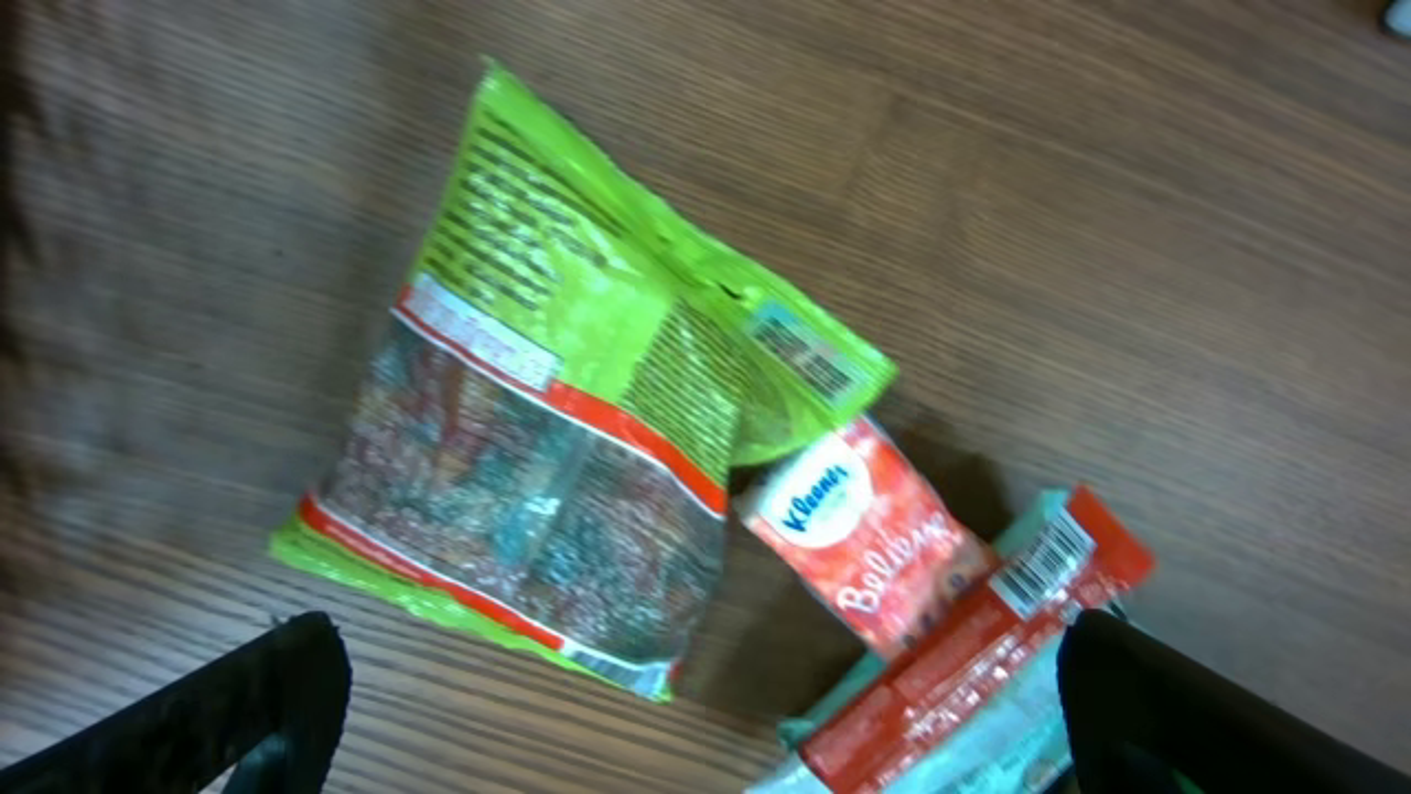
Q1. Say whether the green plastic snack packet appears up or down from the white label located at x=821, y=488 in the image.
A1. up

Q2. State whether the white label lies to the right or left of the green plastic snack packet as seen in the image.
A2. right

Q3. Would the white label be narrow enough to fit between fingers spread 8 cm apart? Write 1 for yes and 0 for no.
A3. 1

